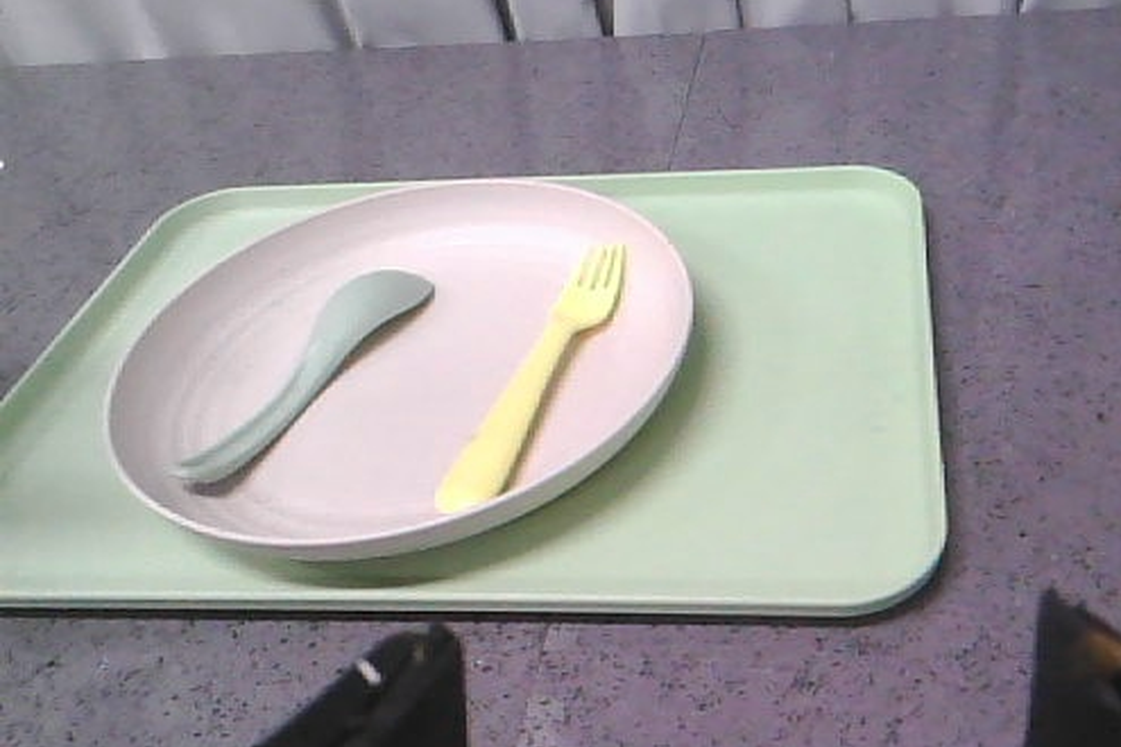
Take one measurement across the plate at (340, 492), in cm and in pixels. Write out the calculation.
Actual span ~ 21.9 cm
Edges: (112, 454), (689, 289)
Span in pixels = sqrt((689 - 112)**2 + (454 - 289)**2) = 600 px
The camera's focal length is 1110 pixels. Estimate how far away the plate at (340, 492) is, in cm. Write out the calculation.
Distance = focal length * actual span / span in pixels = 1110 * 21.9 / 600 = 40.5 cm
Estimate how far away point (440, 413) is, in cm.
43.9
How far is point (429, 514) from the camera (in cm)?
39.9
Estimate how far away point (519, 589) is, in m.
0.368
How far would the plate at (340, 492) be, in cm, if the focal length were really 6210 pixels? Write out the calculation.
Distance = focal length * actual span / span in pixels = 6210 * 21.9 / 600 = 226.7 cm
